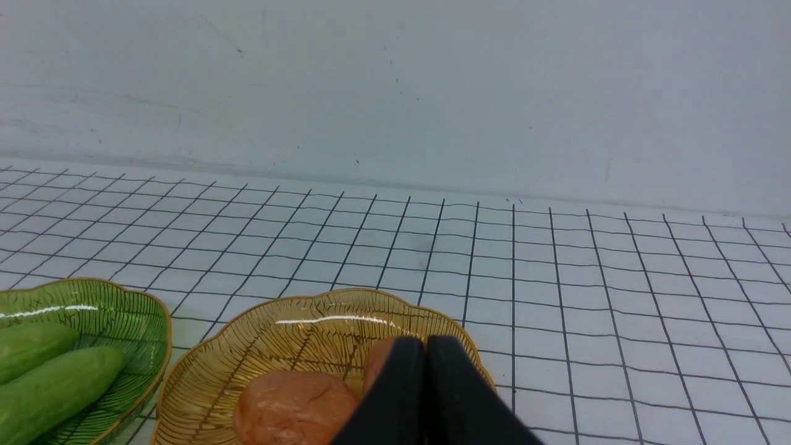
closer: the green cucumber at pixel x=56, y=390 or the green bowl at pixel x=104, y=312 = the green cucumber
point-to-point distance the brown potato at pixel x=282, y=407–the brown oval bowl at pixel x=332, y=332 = 13.4 cm
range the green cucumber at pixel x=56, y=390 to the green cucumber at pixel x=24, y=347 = 7.0 cm
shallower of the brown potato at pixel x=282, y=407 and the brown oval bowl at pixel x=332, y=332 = the brown potato
